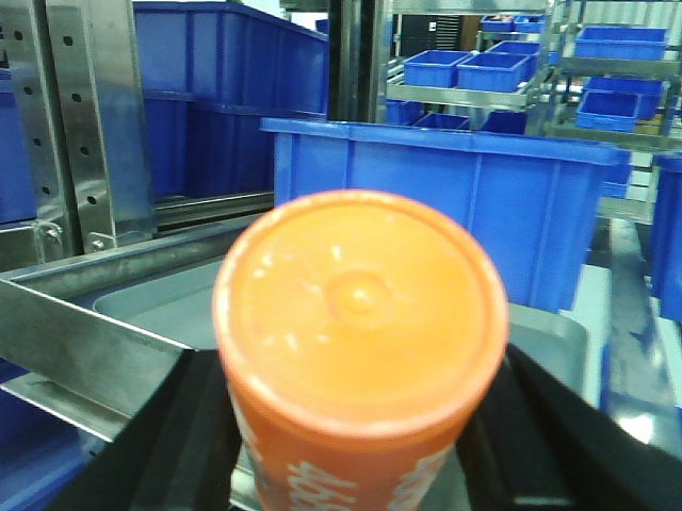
Locate a shallow silver tray and estimate the distance from the camera (mm).
(160, 303), 458 mm
closer one? pixel (241, 106) / pixel (326, 357)
pixel (326, 357)
